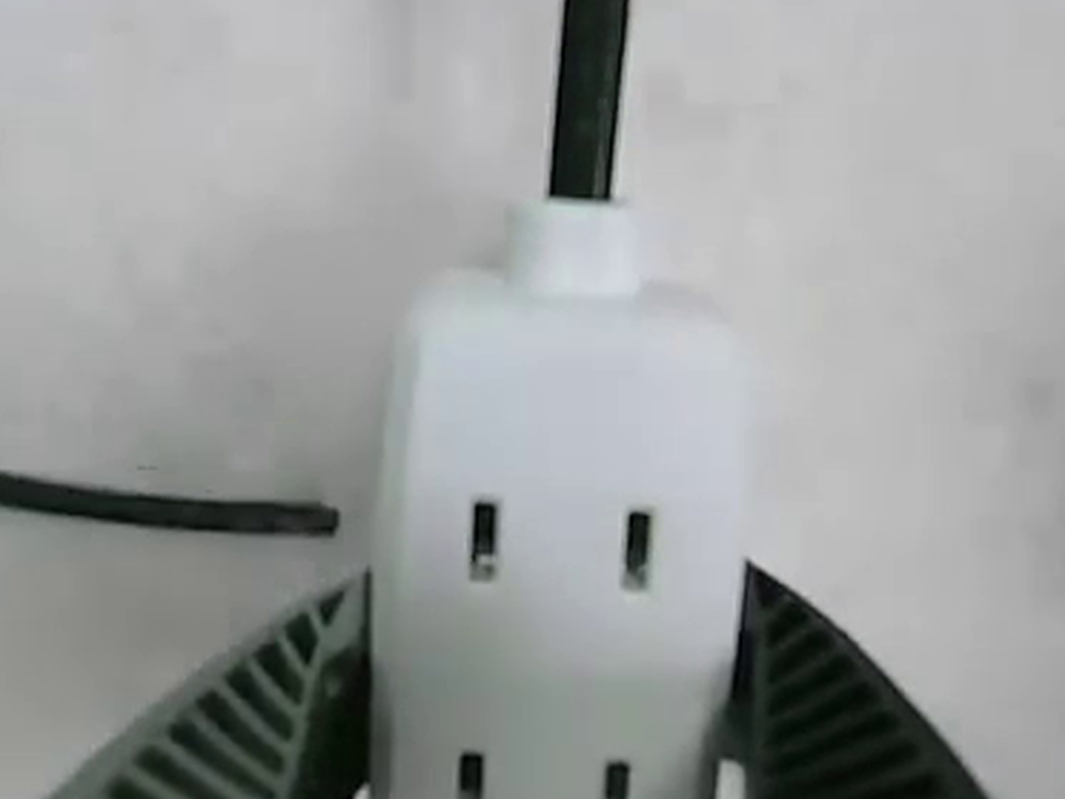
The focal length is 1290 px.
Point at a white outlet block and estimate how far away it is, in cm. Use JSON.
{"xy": [556, 551], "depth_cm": 10.4}
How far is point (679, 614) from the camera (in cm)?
10.4
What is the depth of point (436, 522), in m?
0.104
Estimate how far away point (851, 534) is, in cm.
14.4
